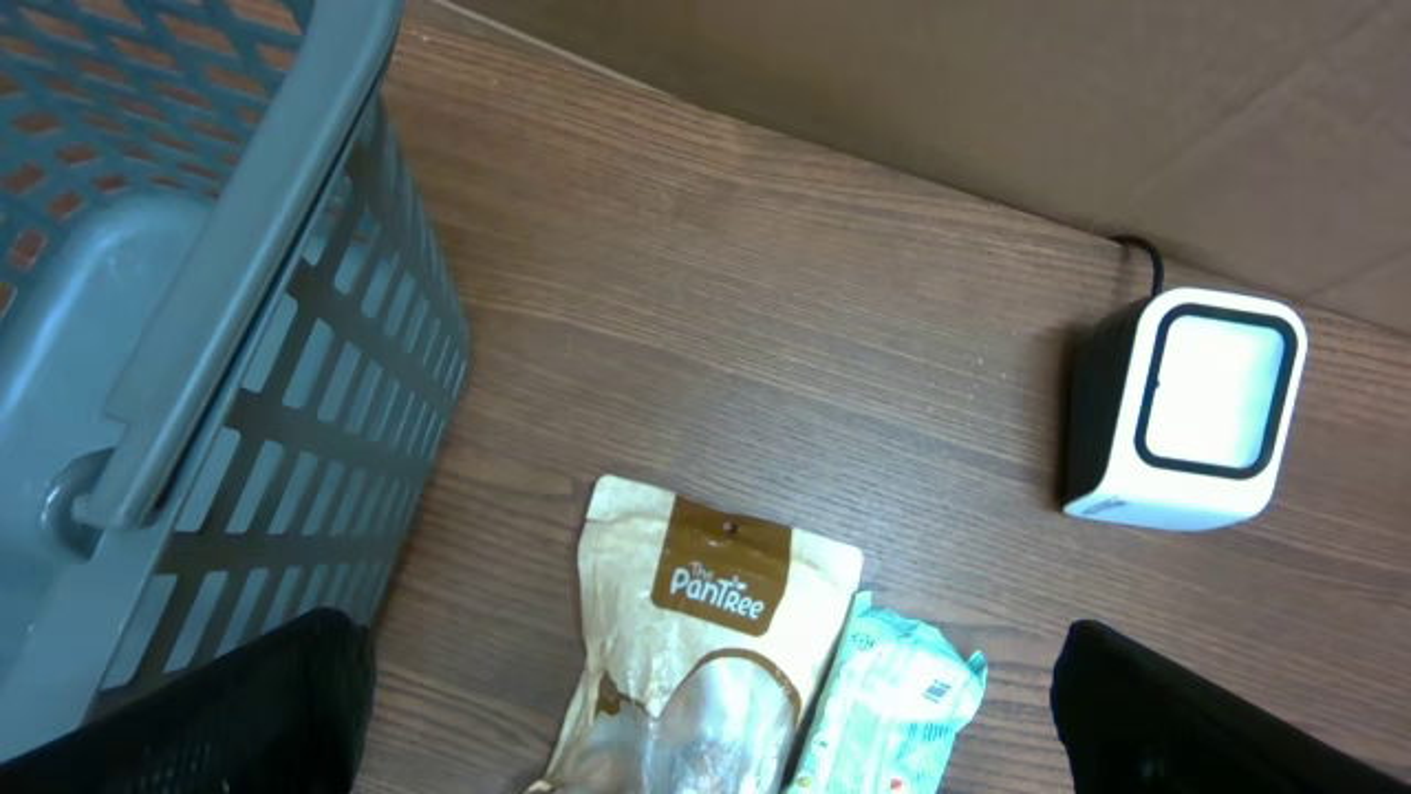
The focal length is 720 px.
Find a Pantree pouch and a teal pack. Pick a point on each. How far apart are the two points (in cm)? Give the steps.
Pantree pouch: at (717, 587), depth ≈ 36.8 cm
Teal pack: at (905, 691), depth ≈ 37.3 cm
Gap in the image plane ≈ 11.3 cm
Depth gap = 37.3 − 36.8 = 0.5 cm
Distance = √(gap in the image plane² + depth gap²) = √(11.3² + 0.5²) = 11.3 cm
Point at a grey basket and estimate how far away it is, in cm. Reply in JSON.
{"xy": [237, 338], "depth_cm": 15.0}
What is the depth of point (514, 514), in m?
0.401
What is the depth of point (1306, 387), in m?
0.446
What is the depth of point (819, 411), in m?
0.425
